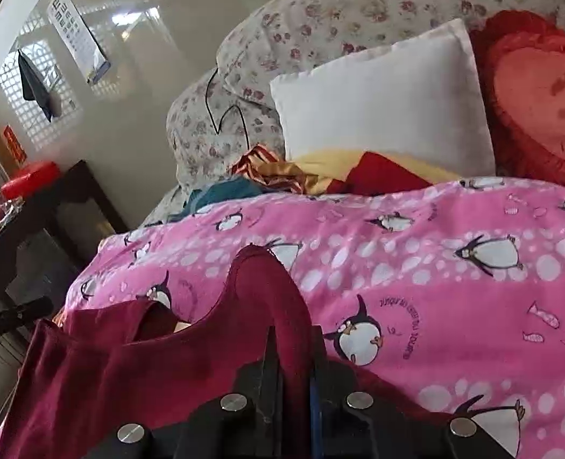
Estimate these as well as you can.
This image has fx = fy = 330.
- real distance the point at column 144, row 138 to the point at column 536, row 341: 148 cm
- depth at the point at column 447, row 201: 30 cm
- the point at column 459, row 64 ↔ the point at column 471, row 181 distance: 28 cm
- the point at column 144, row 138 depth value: 133 cm
